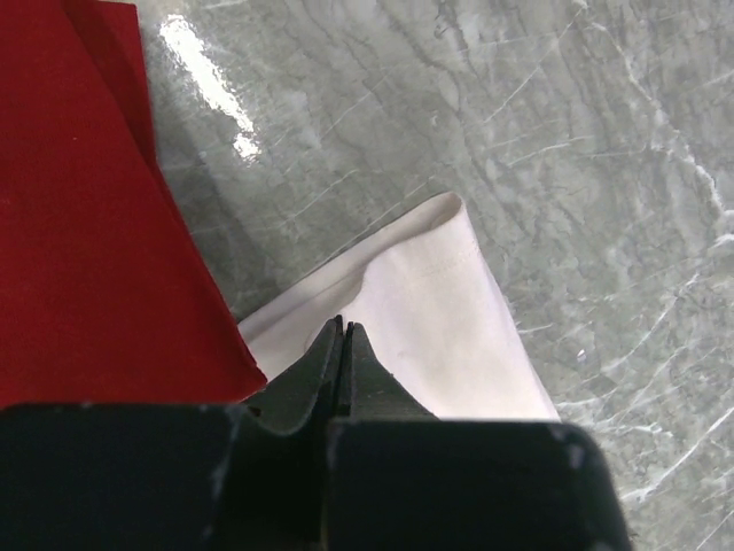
- Report the point-to-point distance between the point at (350, 271) and the red shirt at (80, 207). Give it in inches. Digits only.
= 4.0
- What is the distance between the camera and the point at (454, 268)? Give it in inches. Digits only.
= 8.2
- Pick the farther one: the red shirt at (80, 207) or the point at (627, 285).
= point at (627, 285)
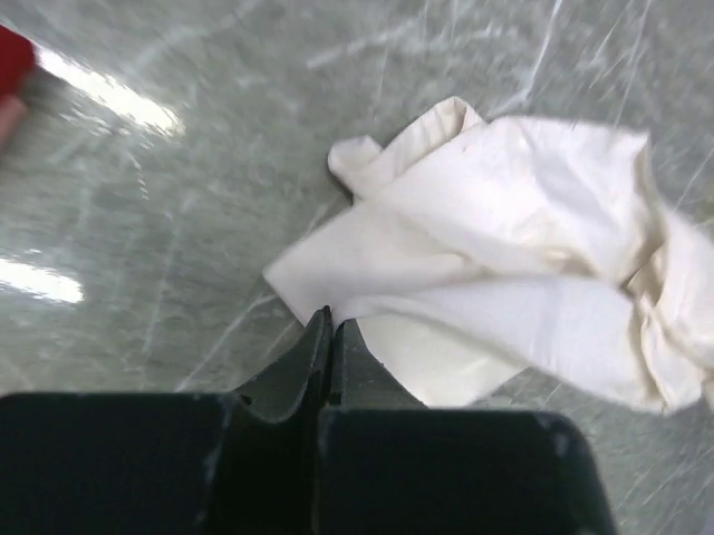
- Report the point-to-point distance between the point at (510, 58) and the cloth at (502, 256). Give it in inches. Digits only.
= 5.8
- What is the distance between the camera and the cloth at (502, 256)? Give it in inches. Digits only.
= 12.8
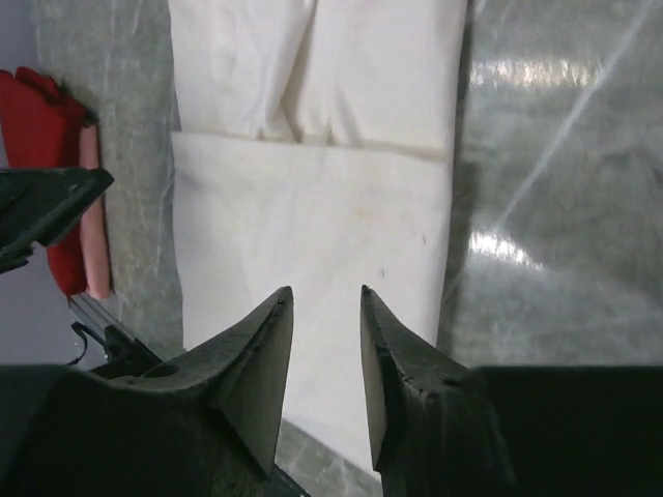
- Report the point-to-point distance between the red t-shirt at (41, 124) and the point at (440, 368). Give it in inches. Digits only.
= 21.6
- What is the distance between the camera and the red t-shirt at (41, 124)? Give it in inches. Digits only.
= 18.1
